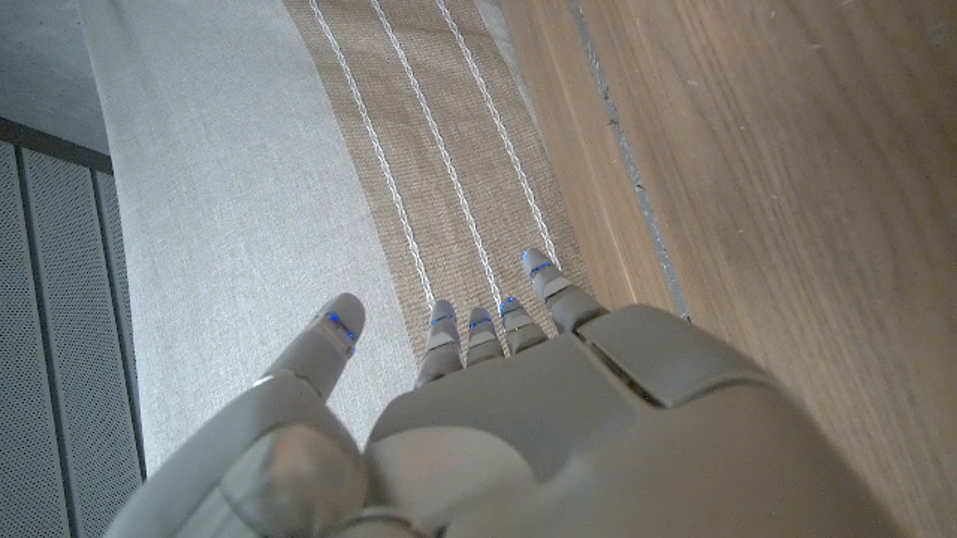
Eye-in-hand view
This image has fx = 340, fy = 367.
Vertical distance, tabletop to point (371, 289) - 0.34 m.
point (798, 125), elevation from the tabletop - 0.00 m.
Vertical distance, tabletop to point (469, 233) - 0.16 m.
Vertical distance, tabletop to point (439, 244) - 0.21 m.
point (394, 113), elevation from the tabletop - 0.23 m.
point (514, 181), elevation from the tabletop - 0.07 m.
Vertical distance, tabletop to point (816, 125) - 0.00 m.
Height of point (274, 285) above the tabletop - 0.51 m.
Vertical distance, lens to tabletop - 0.13 m.
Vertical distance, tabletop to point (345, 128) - 0.32 m.
